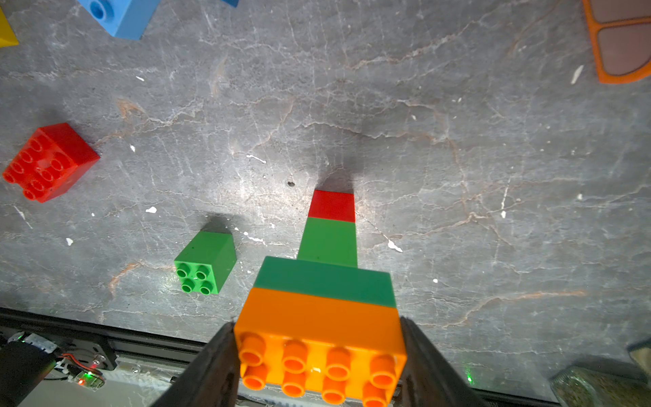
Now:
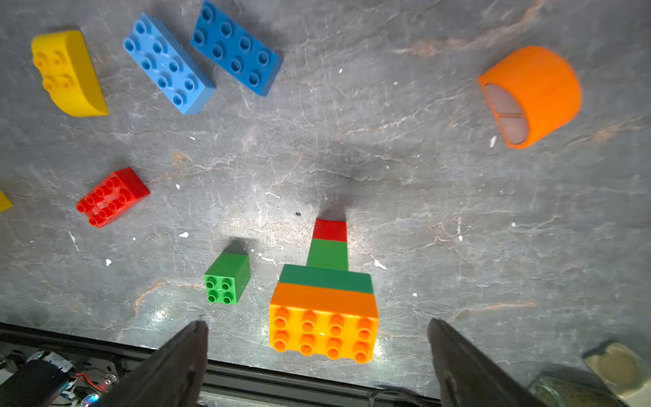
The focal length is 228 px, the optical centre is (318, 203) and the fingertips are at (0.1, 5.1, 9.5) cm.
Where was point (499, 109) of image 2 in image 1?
[600, 16]
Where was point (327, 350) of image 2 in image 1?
[325, 392]
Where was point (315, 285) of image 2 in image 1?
[308, 292]
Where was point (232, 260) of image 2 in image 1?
[211, 242]
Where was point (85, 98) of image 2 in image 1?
out of view
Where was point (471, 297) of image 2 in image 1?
[505, 285]
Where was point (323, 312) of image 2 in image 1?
[318, 343]
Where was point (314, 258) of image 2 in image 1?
[309, 247]
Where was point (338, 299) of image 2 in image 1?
[342, 317]
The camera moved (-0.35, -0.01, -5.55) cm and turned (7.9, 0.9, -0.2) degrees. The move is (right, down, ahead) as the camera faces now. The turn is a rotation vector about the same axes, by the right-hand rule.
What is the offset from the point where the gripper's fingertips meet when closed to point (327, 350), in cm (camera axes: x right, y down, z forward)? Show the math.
Match in image 1: (325, 392)
Lens distortion: small
With the camera's turn undone = (325, 392) rotated by (-7.9, -0.9, 0.2) degrees = (321, 452)
Disparity in y = 452 - 350 = 102 px
Pixels from centre = 452 - 203 = 249 px
Depth = (focal length × move down - pixels from centre × move ahead) / disparity = (228 × (-0.01) - 249 × (-5.55)) / 102 = (-2.28 - (-1381.95)) / 102 = 1379.67 / 102 = 13.5 cm
Right of the camera ≈ 0.5 cm
Down from the camera ≈ 8.1 cm
Offset = (right, down, depth) - fingertips = (0.5, 8.1, 13.5) - (0.1, 5.1, 9.5) = (0.4, 3.0, 4.0) cm
If I closed now, would that point be between the fingertips? no
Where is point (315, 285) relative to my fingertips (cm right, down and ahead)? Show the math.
Match in image 1: (308, 292)
Lens distortion: small
With the camera's turn undone = (308, 292) rotated by (-7.9, -0.9, 0.2) degrees = (303, 331)
Disparity in y = 331 - 285 = 46 px
Pixels from centre = 331 - 203 = 128 px
Depth = (focal length × move down - pixels from centre × move ahead) / disparity = (228 × (-0.01) - 128 × (-5.55)) / 46 = (-2.28 - (-710.4)) / 46 = 708.12 / 46 = 15.4 cm
Right of the camera ≈ -0.2 cm
Down from the camera ≈ 5.2 cm
Offset = (right, down, depth) - fingertips = (-0.2, 5.2, 15.4) - (0.1, 5.1, 9.5) = (-0.3, 0.1, 5.9) cm
If I closed now, would that point be between the fingertips? no
